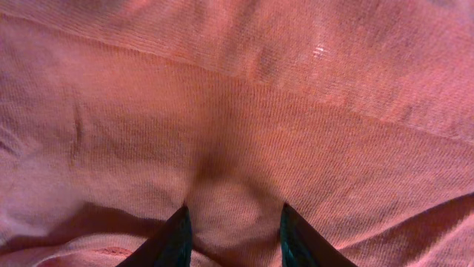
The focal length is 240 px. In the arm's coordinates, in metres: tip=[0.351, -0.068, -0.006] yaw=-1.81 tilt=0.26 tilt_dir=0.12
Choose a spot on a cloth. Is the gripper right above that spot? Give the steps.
Cloth: at (234, 107)
Going straight down, the gripper lands at: (236, 215)
Error right in the picture ≈ -0.001 m
Error up in the picture ≈ 0.044 m
Picture right, in the arm's axes = (cos(yaw), sin(yaw)) = (cos(-1.81), sin(-1.81)) = (-0.237, -0.972)
Picture up, in the arm's axes = (-sin(yaw), cos(yaw)) = (0.972, -0.237)
Move = error right × picture right + error up × picture up = -0.001 × (-0.237, -0.972) + 0.044 × (0.972, -0.237) = (0.043, -0.009) m
Target = tip + move = (0.351, -0.068) + (0.043, -0.009) = (0.394, -0.077) m
Length of the move = √(0.043² + (-0.009)²) = 0.044 m
Lined up (within 0.02 m)? 0.044 ≥ 0.02, so no
